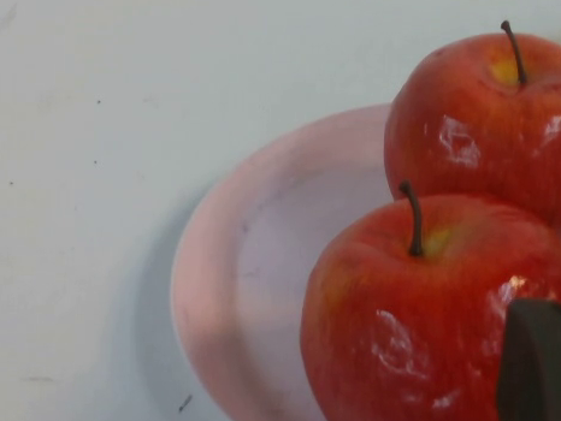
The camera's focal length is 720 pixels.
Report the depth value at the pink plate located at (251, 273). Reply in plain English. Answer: 289 millimeters or so.
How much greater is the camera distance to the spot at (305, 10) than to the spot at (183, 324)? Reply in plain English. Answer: My estimate is 168 millimeters.
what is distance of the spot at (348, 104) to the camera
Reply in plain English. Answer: The depth is 364 millimeters.
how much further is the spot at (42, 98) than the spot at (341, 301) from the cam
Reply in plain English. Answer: Just about 204 millimeters.
